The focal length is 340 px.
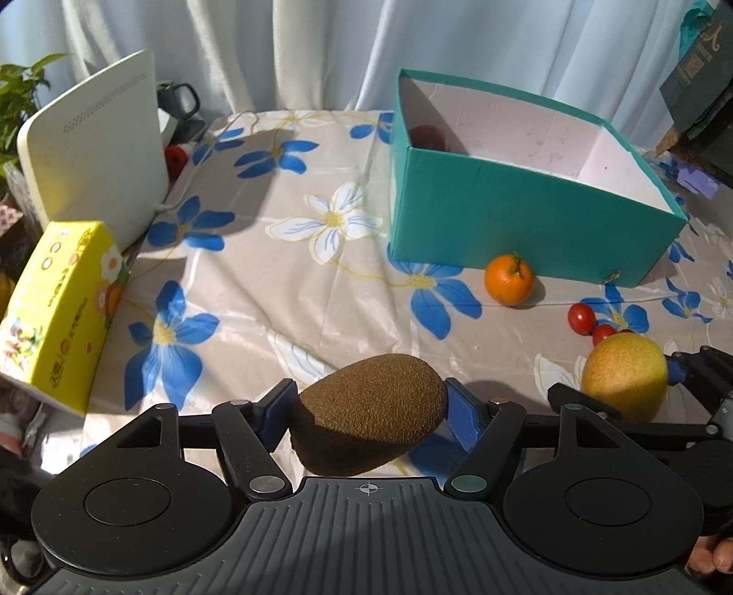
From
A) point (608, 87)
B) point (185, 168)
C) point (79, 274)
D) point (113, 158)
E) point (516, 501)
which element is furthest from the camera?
point (608, 87)

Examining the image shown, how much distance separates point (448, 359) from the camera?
0.24 metres

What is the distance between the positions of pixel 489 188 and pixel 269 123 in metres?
0.35

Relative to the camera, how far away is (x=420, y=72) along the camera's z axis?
31.8 centimetres

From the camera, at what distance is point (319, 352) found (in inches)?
9.31

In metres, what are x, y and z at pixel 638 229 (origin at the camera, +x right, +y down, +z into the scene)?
(0.240, -0.064, 0.226)

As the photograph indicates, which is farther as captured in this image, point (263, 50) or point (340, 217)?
point (263, 50)

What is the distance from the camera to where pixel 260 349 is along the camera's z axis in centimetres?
23.4

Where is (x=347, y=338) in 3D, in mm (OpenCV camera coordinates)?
(-14, 26, 245)

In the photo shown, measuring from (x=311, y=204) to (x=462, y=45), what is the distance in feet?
1.15

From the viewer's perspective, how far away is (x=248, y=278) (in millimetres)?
271

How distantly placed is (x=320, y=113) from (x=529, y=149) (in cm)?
30.5

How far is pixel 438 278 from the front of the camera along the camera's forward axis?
0.28m

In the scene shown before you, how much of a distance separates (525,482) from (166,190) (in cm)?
42.0

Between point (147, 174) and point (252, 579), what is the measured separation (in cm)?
38.7

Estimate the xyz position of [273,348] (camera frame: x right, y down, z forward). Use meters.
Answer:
(-0.066, 0.033, 0.234)

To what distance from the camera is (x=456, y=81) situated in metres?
0.32

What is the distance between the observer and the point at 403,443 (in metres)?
0.12

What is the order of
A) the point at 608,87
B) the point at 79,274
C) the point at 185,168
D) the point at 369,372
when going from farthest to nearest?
the point at 608,87 → the point at 185,168 → the point at 79,274 → the point at 369,372

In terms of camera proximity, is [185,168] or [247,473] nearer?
[247,473]

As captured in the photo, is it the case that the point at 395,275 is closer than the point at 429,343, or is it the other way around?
the point at 429,343

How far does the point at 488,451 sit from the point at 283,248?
0.843ft

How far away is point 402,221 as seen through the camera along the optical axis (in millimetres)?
253
